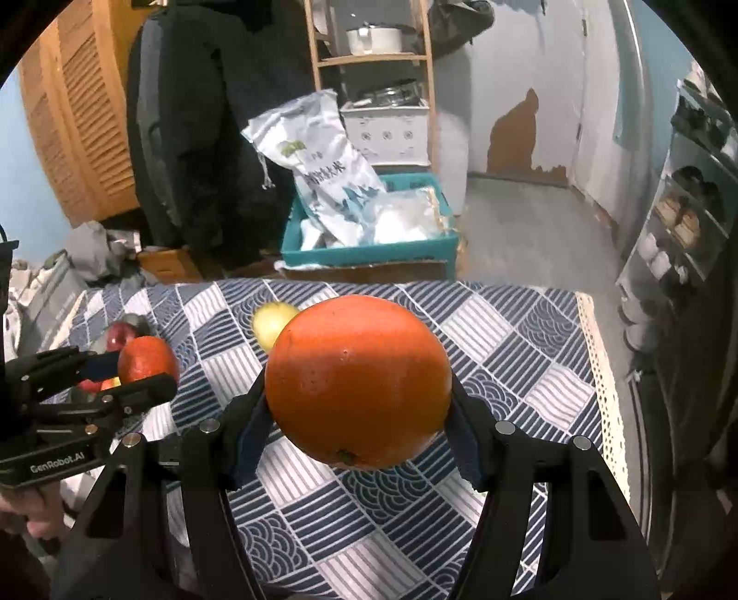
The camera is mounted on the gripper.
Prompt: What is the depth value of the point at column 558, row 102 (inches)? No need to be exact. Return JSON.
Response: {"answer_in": 38}

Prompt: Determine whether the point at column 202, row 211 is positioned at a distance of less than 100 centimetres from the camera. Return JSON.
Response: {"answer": true}

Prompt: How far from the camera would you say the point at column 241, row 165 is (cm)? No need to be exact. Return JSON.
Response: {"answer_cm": 60}

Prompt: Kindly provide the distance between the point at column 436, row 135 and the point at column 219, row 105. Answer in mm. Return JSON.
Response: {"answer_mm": 524}

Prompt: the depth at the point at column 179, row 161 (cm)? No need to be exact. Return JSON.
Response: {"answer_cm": 48}

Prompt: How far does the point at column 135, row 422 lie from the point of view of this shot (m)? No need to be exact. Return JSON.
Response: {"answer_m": 0.30}

